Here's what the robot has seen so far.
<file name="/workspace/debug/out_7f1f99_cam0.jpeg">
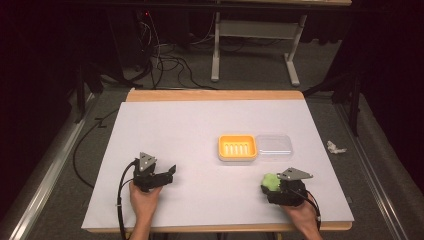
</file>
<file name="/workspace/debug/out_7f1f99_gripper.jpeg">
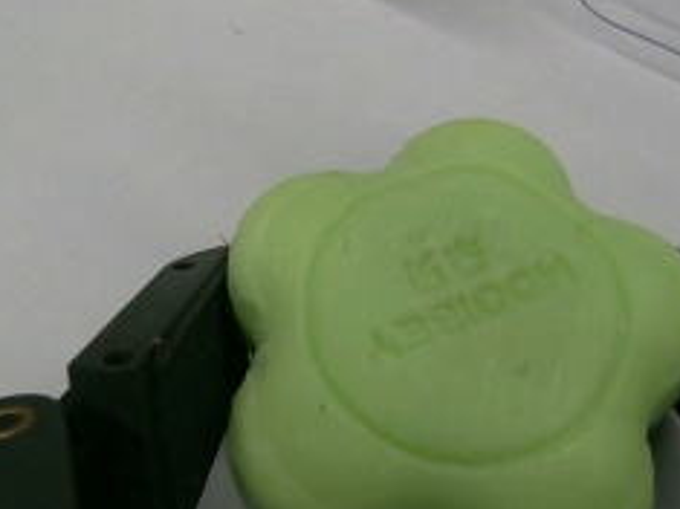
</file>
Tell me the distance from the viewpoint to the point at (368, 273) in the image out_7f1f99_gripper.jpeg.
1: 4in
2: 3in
2
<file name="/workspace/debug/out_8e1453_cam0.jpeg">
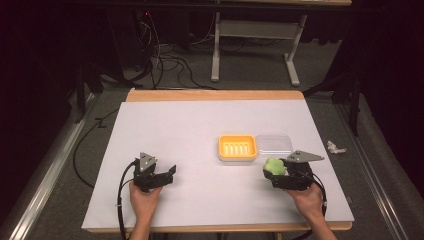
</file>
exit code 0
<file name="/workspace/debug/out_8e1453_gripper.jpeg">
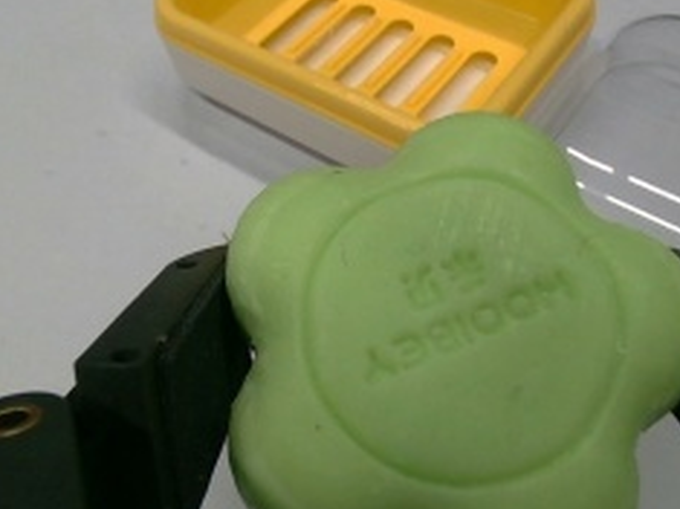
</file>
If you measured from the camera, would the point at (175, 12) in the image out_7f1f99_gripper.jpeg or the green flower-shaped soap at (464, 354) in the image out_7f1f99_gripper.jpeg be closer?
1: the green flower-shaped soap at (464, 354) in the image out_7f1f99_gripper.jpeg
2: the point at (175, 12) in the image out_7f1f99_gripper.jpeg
1
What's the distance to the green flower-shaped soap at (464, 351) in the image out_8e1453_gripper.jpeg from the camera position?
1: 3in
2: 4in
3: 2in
1
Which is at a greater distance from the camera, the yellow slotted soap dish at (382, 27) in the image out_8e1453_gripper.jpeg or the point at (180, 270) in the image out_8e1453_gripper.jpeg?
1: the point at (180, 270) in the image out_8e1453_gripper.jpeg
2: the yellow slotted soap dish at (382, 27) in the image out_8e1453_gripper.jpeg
2
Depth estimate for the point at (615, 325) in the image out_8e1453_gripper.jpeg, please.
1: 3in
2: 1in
1
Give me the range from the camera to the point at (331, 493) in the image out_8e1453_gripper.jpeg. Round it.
3in
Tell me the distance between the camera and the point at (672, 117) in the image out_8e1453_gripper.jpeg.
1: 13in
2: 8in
2
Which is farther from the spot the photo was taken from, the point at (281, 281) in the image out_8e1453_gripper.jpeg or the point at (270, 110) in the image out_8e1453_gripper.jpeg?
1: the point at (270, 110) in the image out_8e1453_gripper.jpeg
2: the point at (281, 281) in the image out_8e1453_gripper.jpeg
1
